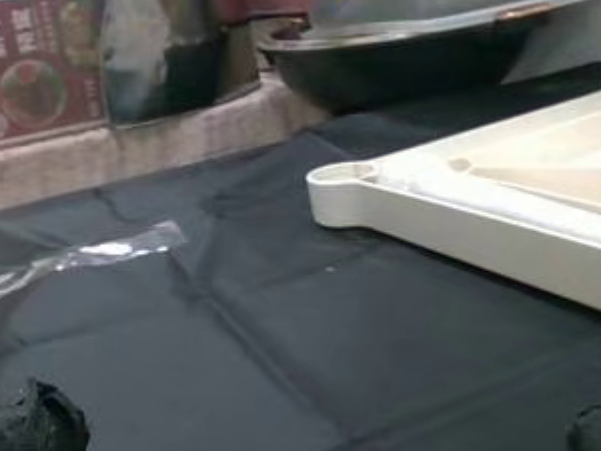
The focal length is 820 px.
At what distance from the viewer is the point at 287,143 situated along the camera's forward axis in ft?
2.80

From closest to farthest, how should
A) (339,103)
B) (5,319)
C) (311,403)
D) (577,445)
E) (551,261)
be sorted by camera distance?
(577,445) < (311,403) < (551,261) < (5,319) < (339,103)

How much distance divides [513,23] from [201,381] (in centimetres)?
64.9

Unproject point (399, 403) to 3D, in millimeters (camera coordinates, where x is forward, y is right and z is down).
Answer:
(379, 47, 84)

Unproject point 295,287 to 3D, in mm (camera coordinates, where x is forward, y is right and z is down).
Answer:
(526, -3, 41)

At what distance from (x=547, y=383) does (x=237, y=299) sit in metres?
0.21

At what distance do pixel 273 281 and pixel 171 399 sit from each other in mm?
148

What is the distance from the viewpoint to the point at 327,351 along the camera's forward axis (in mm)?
437

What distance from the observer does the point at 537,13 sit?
91.5 cm

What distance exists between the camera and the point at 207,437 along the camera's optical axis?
0.37 m

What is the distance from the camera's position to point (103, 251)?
0.64 metres

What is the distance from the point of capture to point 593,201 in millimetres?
574

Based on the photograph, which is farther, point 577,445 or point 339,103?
point 339,103

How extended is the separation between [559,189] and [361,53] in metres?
0.42

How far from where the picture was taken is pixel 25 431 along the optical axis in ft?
0.28

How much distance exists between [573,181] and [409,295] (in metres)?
0.17

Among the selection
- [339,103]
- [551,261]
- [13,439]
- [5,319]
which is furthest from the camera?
[339,103]

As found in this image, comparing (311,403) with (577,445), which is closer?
(577,445)

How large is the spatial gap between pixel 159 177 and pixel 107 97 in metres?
0.35

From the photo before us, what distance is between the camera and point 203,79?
1.23 meters

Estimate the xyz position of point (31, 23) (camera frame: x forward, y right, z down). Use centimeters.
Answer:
(110.5, -35.6, -26.6)

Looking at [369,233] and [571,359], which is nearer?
[571,359]

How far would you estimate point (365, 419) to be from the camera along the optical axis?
369 millimetres
